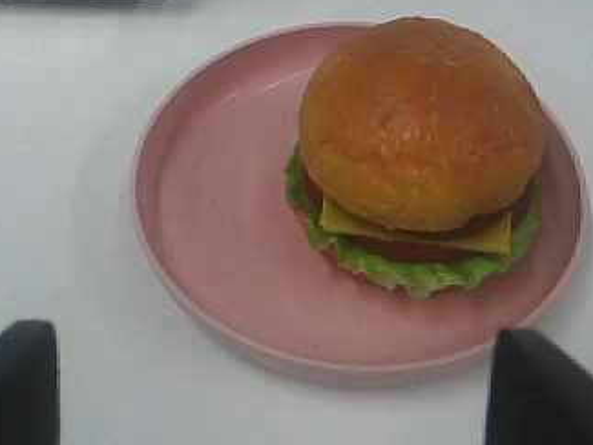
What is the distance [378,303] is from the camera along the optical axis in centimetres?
39.9

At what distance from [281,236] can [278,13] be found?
0.163 m

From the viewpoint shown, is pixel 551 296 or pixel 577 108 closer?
pixel 551 296

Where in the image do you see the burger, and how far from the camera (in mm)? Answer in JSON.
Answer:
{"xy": [422, 146], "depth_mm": 344}

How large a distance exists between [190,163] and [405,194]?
14.0 centimetres

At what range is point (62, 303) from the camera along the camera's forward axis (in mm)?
409

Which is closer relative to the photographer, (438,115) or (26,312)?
(438,115)

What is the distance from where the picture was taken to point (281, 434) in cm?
36.9

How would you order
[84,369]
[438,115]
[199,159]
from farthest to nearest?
[199,159]
[84,369]
[438,115]

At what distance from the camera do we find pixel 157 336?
39.7 centimetres

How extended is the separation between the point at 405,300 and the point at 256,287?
2.60 inches

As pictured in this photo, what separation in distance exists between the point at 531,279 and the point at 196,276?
0.147 metres

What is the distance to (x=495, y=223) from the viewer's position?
37.2 cm

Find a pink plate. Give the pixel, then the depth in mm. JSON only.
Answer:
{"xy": [205, 214], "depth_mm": 436}

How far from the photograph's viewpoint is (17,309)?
40.8 centimetres

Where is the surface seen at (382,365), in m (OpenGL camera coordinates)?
(0.033, -0.055, -0.359)

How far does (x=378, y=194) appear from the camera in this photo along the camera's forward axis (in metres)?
0.350

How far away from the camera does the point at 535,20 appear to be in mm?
514

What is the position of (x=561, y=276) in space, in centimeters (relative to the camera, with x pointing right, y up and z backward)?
(11.1, -2.2, -39.0)
